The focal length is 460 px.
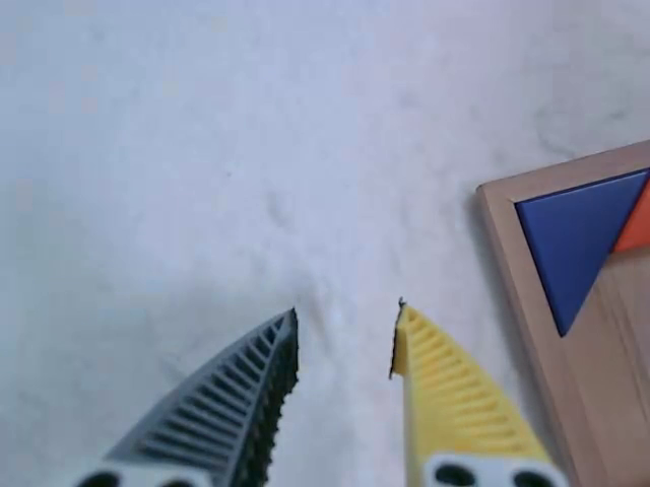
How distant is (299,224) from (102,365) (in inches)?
3.63

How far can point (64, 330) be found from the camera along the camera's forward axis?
179 millimetres

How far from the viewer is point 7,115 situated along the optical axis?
199 millimetres

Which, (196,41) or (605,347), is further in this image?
(196,41)

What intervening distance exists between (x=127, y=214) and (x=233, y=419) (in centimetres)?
12.3

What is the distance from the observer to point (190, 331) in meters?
0.175

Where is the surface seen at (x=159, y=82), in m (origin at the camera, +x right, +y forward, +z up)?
(-0.070, 0.195, 0.068)

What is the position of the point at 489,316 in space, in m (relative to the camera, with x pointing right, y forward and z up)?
(0.059, 0.166, -0.026)

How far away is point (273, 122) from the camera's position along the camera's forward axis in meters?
0.187

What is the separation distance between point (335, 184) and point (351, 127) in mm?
24

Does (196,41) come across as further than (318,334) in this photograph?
Yes

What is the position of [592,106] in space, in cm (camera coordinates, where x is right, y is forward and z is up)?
(10.2, 17.6, 5.3)

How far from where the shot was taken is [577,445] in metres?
0.153

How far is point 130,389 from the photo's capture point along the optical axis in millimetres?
173

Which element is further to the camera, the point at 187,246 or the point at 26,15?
the point at 26,15

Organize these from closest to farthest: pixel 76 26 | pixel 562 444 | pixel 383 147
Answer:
pixel 562 444 < pixel 383 147 < pixel 76 26

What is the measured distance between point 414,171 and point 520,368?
0.265ft

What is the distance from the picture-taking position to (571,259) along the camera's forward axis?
15.9 cm

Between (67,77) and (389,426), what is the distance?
0.195 m

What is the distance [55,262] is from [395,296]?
13.6 cm

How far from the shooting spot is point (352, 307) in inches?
6.72

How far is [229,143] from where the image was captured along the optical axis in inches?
7.37

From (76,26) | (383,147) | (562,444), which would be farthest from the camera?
(76,26)
